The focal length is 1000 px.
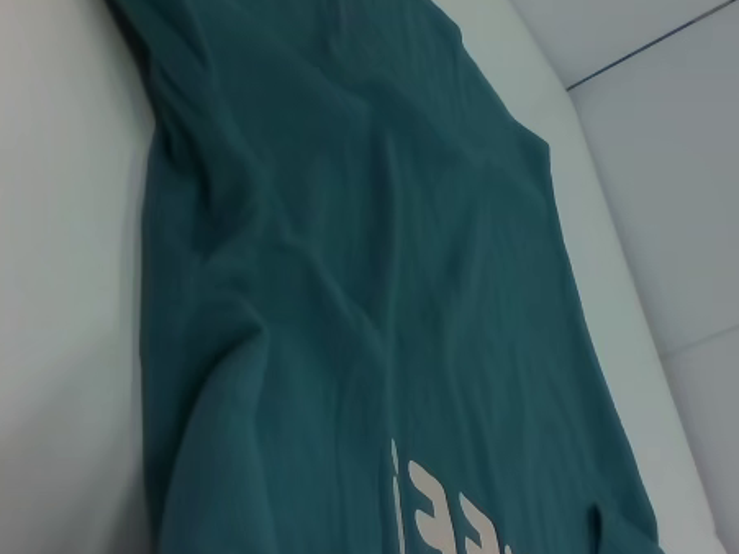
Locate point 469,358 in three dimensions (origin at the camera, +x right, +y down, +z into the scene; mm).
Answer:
(49, 40, 490)

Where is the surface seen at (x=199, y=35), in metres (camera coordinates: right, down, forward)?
(-0.053, -0.075, 0.312)

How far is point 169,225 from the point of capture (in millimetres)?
289

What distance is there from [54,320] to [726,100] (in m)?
1.021

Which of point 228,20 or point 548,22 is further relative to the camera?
point 548,22

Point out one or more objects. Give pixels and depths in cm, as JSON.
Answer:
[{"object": "shirt", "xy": [336, 238], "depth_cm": 40.4}]

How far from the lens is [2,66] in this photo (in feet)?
0.863

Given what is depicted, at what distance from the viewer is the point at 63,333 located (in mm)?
238

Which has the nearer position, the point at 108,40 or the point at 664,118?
the point at 108,40

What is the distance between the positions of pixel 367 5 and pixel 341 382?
12.65 inches

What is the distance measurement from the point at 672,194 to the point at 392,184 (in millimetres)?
708

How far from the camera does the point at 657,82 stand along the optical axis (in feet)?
3.895

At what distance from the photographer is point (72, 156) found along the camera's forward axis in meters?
0.273

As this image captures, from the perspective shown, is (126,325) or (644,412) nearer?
(126,325)

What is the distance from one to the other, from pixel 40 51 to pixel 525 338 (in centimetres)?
38.1

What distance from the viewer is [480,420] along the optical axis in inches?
18.41

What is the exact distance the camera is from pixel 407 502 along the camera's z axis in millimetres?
363

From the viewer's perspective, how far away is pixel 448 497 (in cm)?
39.8
